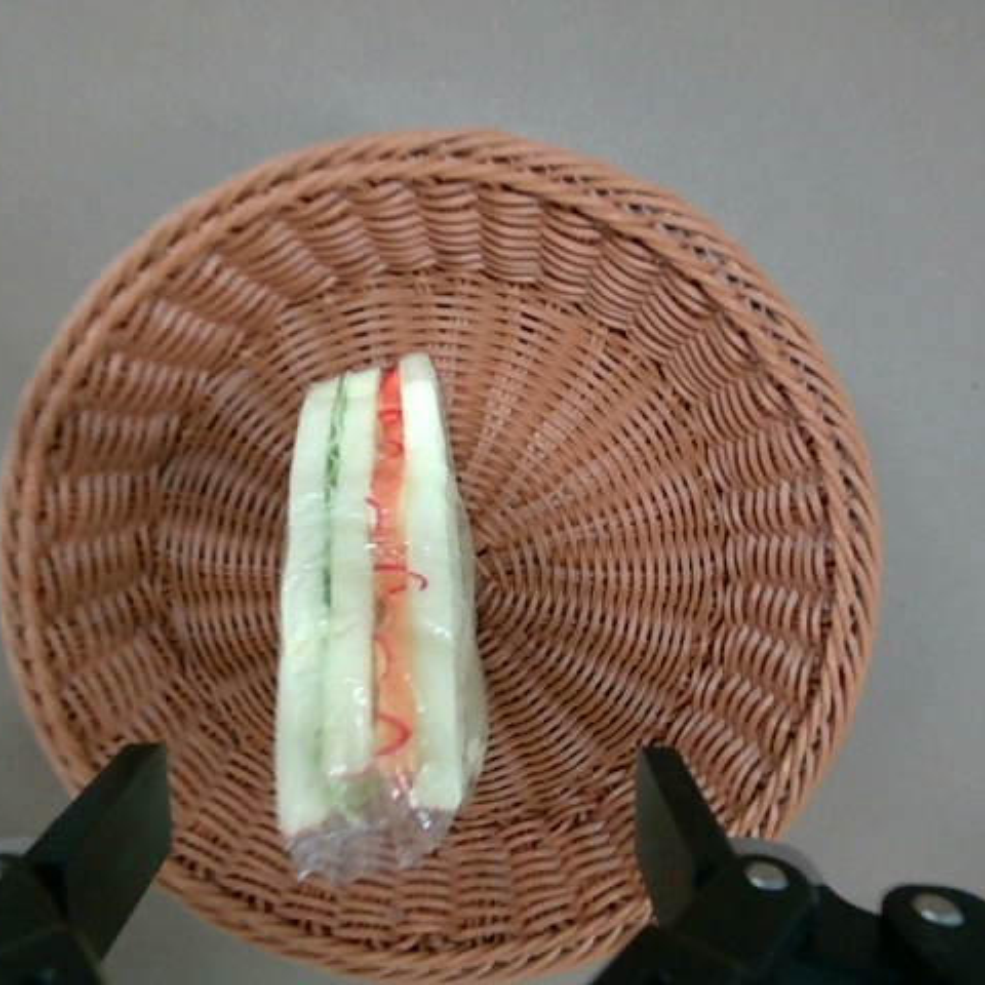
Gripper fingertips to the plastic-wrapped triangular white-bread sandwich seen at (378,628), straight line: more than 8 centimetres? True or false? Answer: false
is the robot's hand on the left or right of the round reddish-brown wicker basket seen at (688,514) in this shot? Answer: left
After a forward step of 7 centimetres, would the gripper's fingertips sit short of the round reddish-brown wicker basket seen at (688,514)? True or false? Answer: true
